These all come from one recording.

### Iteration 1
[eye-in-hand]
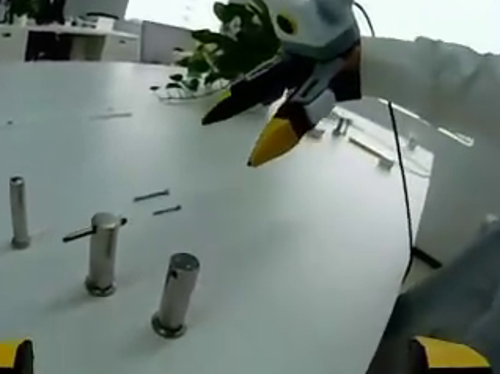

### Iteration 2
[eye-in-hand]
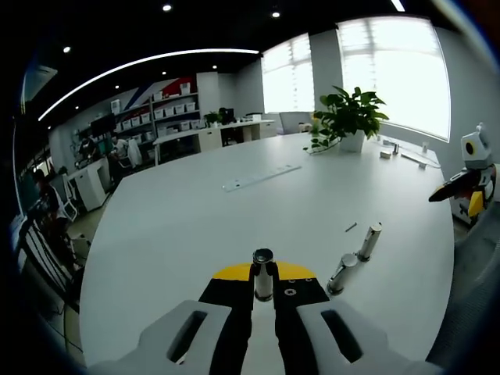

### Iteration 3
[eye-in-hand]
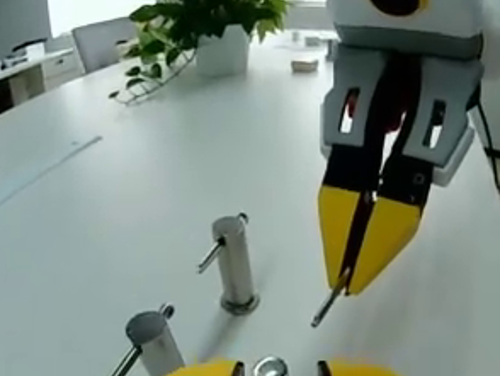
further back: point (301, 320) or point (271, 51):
Point (271, 51)
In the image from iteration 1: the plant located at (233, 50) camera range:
87cm
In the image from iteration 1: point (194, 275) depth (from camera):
20cm
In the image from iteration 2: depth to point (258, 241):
28cm
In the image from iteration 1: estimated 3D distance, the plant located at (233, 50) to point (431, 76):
68cm
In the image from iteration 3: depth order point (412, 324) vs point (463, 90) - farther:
Point (412, 324)
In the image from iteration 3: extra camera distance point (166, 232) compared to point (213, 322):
9cm
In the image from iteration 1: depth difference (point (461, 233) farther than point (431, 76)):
176cm
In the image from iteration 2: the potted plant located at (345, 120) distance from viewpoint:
71cm
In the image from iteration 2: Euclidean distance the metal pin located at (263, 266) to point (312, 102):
339cm
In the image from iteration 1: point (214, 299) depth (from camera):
27cm
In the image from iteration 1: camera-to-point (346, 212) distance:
53cm
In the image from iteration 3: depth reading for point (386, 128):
19cm
